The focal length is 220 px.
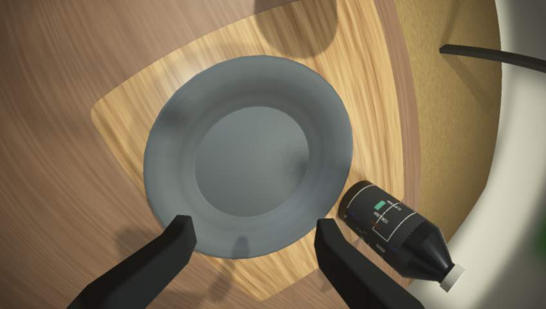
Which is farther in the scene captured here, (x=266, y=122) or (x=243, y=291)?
(x=243, y=291)

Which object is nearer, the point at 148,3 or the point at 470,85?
the point at 148,3

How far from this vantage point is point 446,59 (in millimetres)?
1337

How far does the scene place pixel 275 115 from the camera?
198 millimetres

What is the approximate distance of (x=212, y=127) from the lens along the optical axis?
0.181 m

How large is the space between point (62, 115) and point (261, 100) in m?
0.180

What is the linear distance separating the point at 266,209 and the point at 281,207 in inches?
0.64

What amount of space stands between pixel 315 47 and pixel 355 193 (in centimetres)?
18.1

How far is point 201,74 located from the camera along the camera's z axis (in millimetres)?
144

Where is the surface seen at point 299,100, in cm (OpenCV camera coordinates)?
(2.4, -4.9, 19.5)

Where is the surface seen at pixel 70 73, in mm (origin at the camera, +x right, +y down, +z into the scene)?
(-166, -66, 118)

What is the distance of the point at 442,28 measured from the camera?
1.211m

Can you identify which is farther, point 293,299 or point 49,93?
point 293,299

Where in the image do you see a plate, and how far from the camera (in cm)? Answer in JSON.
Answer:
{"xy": [249, 155], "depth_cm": 20.3}

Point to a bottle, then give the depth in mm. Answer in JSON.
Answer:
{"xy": [398, 235], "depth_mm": 195}

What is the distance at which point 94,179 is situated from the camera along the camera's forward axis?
15.6 cm

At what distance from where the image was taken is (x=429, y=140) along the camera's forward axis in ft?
5.107

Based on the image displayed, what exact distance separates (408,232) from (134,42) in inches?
12.02

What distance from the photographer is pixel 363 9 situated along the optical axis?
196 mm
